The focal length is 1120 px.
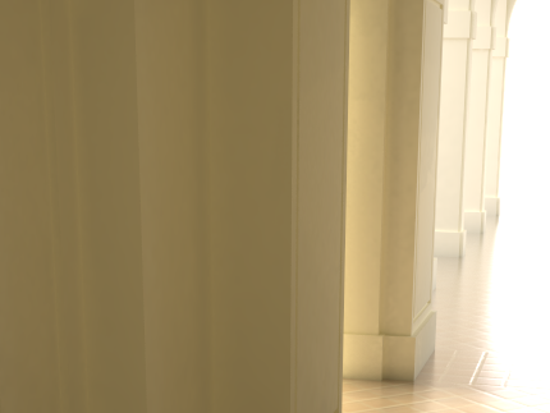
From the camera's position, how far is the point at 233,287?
6.21m

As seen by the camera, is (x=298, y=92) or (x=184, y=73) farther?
(x=298, y=92)

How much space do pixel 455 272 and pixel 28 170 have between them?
13.2 meters

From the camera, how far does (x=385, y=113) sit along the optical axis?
10404mm

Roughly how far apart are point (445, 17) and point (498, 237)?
7.79m

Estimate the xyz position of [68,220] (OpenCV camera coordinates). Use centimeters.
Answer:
(-94, 7, 522)

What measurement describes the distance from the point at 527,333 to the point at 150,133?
8.46 meters

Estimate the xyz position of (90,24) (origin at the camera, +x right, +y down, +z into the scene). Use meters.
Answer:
(-0.81, -0.78, 5.23)

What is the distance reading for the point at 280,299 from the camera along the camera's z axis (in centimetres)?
615

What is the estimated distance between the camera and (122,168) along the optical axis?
5.25 m

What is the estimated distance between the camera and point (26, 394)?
16.0 ft

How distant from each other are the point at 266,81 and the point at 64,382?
6.34ft

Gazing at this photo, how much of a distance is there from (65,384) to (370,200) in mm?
5627

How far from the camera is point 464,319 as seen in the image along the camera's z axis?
1370cm

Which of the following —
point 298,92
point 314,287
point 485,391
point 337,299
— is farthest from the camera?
point 485,391

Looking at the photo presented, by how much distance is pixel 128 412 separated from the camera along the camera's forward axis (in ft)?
17.6

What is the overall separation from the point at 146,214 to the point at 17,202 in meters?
0.68

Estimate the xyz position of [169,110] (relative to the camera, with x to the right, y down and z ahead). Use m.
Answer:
(-0.50, -0.44, 5.59)

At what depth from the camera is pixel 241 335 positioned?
245 inches

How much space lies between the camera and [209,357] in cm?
621

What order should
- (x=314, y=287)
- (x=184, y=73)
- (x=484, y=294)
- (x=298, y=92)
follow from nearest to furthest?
1. (x=184, y=73)
2. (x=298, y=92)
3. (x=314, y=287)
4. (x=484, y=294)

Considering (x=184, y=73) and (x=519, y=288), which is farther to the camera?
(x=519, y=288)

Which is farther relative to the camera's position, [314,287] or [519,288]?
[519,288]
